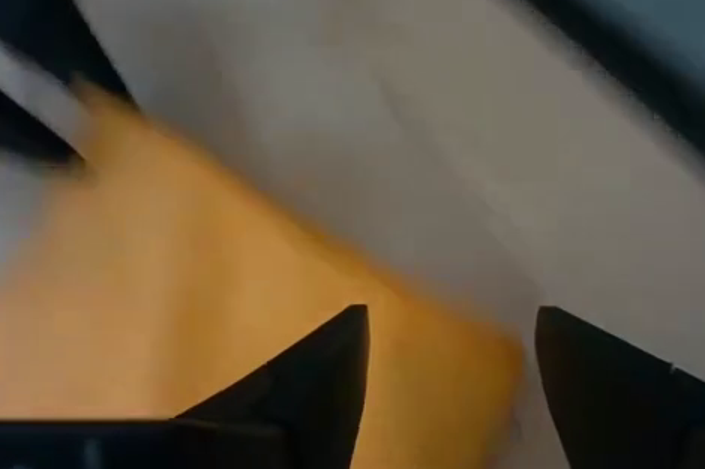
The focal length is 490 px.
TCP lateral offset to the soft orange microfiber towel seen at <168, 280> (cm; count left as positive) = 9.9
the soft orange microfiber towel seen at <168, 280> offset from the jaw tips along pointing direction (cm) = 6.0
